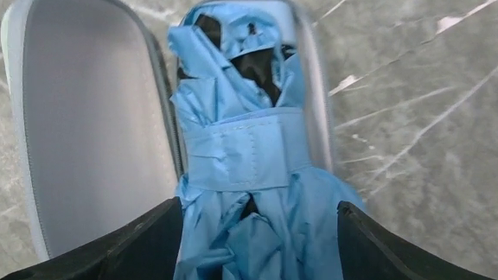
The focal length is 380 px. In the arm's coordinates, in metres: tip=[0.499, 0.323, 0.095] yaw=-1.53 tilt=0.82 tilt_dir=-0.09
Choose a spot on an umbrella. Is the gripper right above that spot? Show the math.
Umbrella: pixel (245, 158)
Spot straight below the gripper: (255, 202)
Gap right in the image ≈ -0.004 m
Gap up in the image ≈ 0.019 m
Image right, in the arm's axes = (cos(yaw), sin(yaw)) = (cos(-1.53), sin(-1.53)) = (0.041, -0.999)
Image up, in the arm's axes = (-sin(yaw), cos(yaw)) = (0.999, 0.041)
Move = gap right · image right + gap up · image up = -0.004 · (0.041, -0.999) + 0.019 · (0.999, 0.041) = (0.019, 0.005) m
New position = tip + move = (0.499, 0.323) + (0.019, 0.005) = (0.518, 0.328) m
Distance to move = √(0.019² + 0.005²) = 0.01965 m
Lined up (within 0.02 m)? 0.01965 < 0.02, so yes
